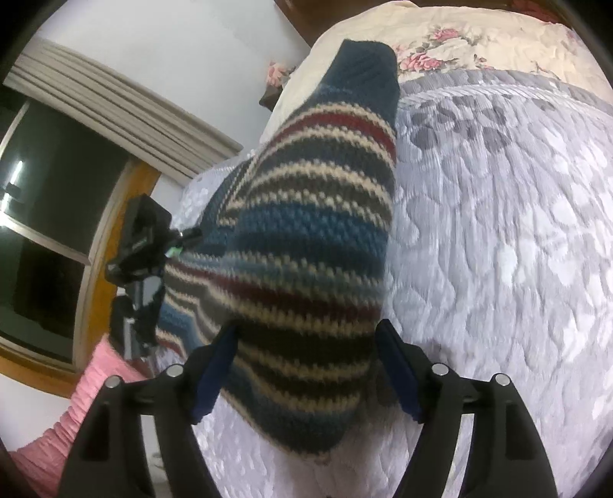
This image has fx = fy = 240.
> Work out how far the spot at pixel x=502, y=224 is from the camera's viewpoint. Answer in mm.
The distance between the lens and the spot at pixel x=502, y=224 is 125 mm.
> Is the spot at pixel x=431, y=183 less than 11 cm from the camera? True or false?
False
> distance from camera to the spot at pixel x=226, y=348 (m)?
Looking through the camera, the spot at pixel x=226, y=348 is about 0.104 m away.
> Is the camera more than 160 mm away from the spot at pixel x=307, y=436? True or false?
False
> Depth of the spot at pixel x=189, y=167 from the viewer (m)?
The spot at pixel x=189, y=167 appears at a camera distance of 1.041 m.
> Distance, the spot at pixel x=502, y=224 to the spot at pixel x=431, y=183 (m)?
The spot at pixel x=431, y=183 lies at a distance from the spot at pixel x=502, y=224 of about 0.072 m.
